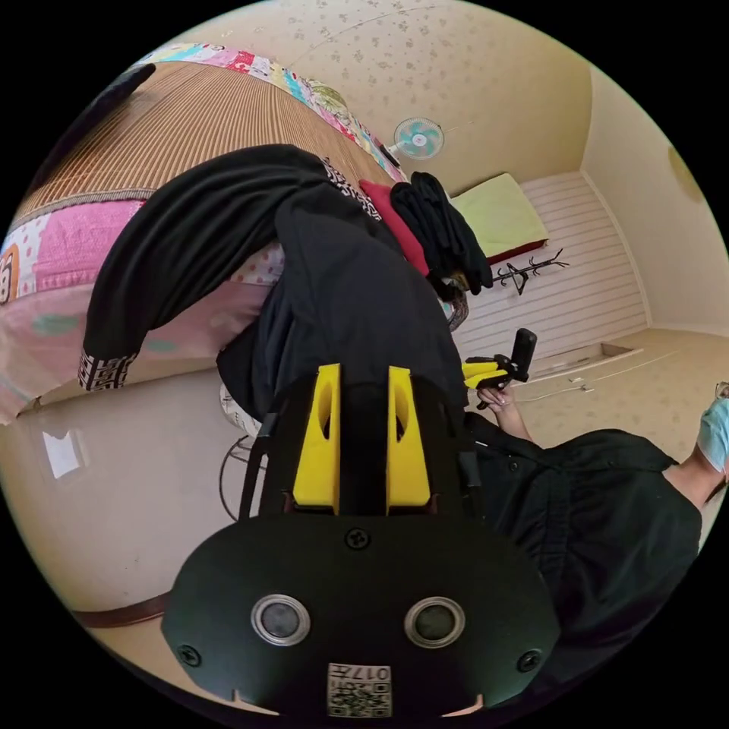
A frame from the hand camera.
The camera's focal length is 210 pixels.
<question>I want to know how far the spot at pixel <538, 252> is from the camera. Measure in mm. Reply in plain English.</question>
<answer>The estimated depth of the spot at pixel <538, 252> from the camera is 2161mm.</answer>
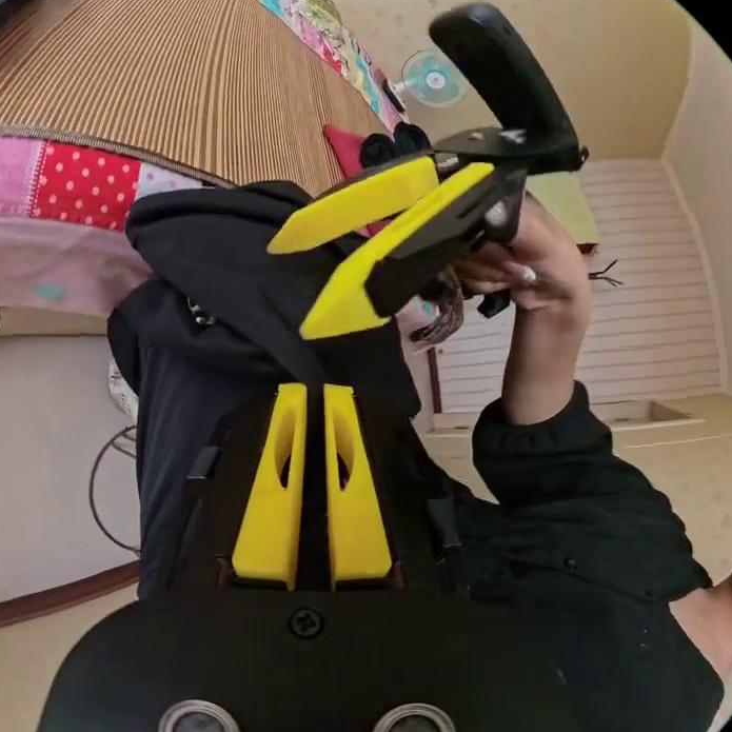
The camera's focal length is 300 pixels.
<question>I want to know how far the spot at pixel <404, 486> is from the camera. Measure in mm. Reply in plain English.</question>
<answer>The estimated depth of the spot at pixel <404, 486> from the camera is 80mm.</answer>
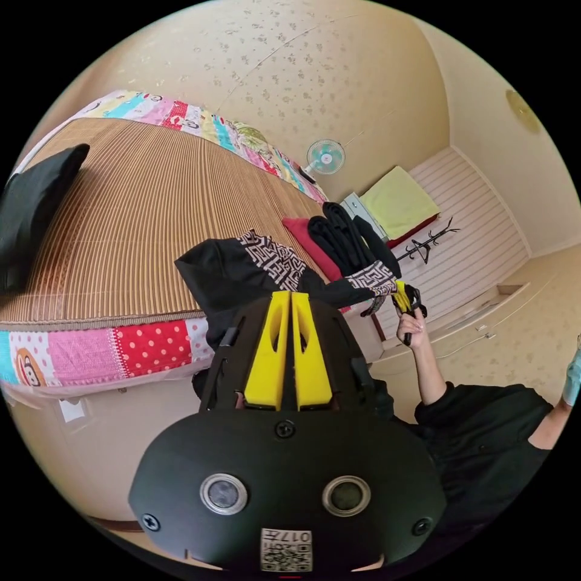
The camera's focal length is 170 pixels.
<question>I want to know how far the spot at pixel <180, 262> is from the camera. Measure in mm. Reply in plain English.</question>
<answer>The estimated depth of the spot at pixel <180, 262> from the camera is 276mm.</answer>
